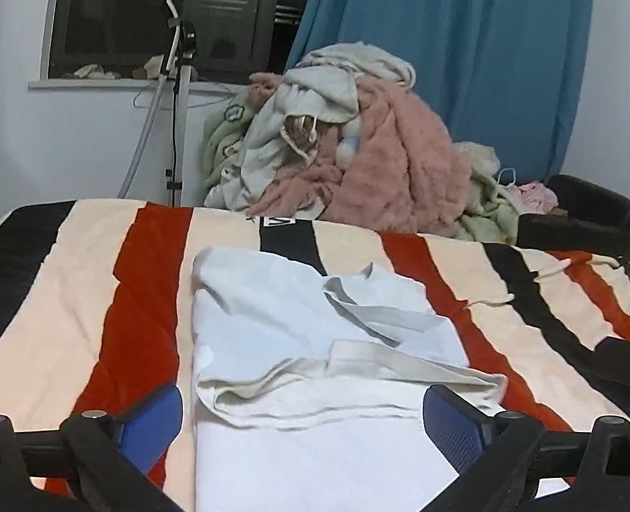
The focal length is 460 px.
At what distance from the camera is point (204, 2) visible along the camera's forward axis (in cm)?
165.2

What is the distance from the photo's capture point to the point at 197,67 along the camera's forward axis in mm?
1725

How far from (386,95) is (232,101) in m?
0.552

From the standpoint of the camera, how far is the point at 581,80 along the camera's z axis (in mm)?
1911

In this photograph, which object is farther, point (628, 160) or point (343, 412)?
point (628, 160)

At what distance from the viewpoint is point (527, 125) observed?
1972mm

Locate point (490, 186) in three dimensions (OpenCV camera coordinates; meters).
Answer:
(0.612, -0.247, 1.517)

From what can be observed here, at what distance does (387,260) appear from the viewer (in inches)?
28.39

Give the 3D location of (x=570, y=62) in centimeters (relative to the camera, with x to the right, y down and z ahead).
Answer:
(125.0, -96.2, 187.3)

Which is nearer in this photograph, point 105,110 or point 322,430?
point 322,430

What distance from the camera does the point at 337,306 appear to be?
1.713 feet

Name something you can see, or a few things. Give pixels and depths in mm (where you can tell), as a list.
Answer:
- striped bedspread (52, 320): 401 mm
- white garment (325, 344)
- tripod stand (176, 109): 1285 mm

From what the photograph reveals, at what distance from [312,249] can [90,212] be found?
352 mm

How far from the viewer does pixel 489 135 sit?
1.943 meters

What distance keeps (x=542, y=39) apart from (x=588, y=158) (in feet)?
1.978

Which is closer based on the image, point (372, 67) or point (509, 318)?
point (509, 318)

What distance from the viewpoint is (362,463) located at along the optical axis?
0.309 meters

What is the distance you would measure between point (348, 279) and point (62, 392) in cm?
36.5
